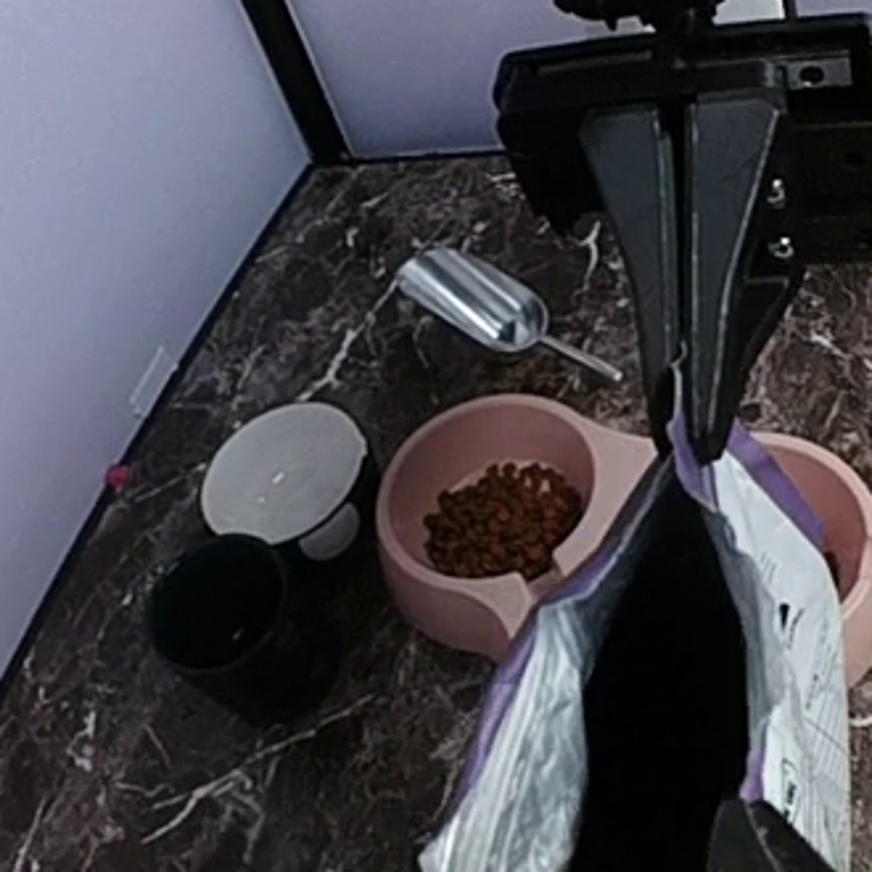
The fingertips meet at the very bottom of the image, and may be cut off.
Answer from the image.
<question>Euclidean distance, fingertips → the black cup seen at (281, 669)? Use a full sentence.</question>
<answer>The black cup seen at (281, 669) lies roughly 40.2 centimeters from the fingertips.</answer>
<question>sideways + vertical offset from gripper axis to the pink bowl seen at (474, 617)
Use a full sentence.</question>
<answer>To center the pink bowl seen at (474, 617) on the tool axis, the gripper moves 1.1 centimeters to the left and 22.5 centimeters down.</answer>
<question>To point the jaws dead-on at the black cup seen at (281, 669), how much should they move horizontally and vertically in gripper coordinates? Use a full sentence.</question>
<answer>The in-plane displacement from the gripper axis to the black cup seen at (281, 669) amounts to 11.5 centimeters to the left and 24.7 centimeters down.</answer>
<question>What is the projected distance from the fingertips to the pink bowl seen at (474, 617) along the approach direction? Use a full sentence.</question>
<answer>The pink bowl seen at (474, 617) lies ahead of the gripper tips, along the gripper axis, by 31.8 centimeters.</answer>
